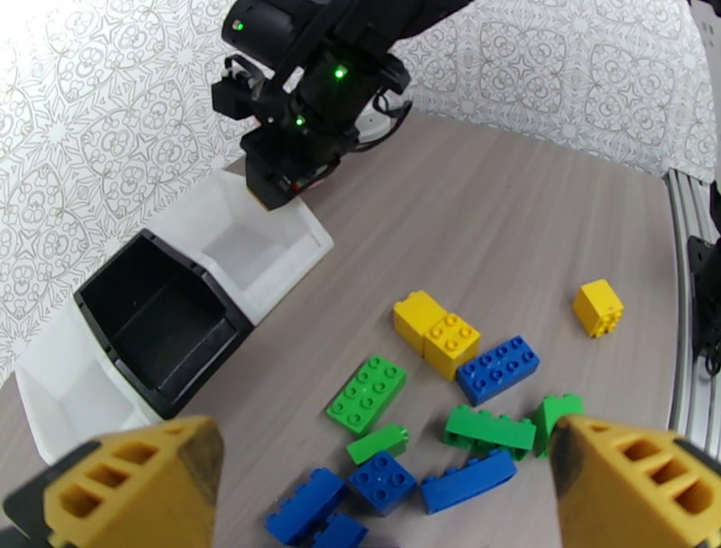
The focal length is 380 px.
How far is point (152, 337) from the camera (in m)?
0.348
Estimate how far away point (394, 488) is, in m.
0.204
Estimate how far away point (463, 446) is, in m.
0.250
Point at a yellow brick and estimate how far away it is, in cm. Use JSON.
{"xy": [597, 303], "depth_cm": 29.4}
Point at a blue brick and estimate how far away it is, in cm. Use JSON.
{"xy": [497, 369], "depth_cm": 27.4}
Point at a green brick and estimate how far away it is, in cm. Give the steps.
Position in the image: (369, 392)
Opposite edges: (350, 380), (386, 408)
Span in the image = √((386 - 350)² + (408 - 380)²) = 46 px
True span ≈ 3.5 cm
Depth = focal length · true span / span in the image = 380 · 3.5 / 46 = 28.9 cm
